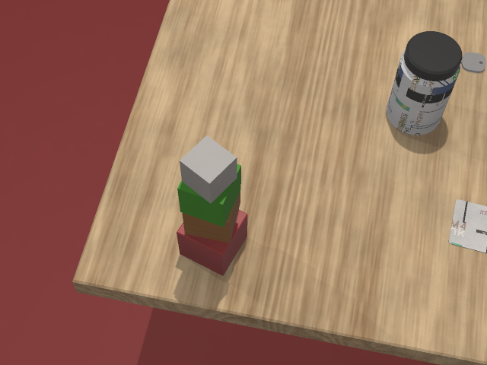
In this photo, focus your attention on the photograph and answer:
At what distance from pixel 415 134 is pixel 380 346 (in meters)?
0.241

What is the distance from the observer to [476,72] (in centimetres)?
88.9

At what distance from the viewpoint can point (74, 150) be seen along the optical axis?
5.536ft

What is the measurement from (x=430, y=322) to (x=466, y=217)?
0.407 ft

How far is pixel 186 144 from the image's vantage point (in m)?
0.837

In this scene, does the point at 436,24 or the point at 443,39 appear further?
the point at 436,24

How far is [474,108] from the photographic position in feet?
2.835

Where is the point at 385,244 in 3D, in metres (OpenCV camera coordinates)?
(0.144, 0.063, 0.777)

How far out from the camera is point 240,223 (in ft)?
2.399

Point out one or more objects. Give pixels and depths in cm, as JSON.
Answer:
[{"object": "jar", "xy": [424, 82], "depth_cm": 76.4}]

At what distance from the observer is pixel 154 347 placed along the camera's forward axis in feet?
4.799

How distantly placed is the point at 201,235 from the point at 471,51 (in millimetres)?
416

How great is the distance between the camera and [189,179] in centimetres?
64.0

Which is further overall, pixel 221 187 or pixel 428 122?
pixel 428 122

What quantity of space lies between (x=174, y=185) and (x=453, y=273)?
299 millimetres

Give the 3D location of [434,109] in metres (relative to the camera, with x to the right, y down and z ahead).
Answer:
(0.199, -0.076, 0.800)

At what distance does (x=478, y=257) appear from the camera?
2.527 feet
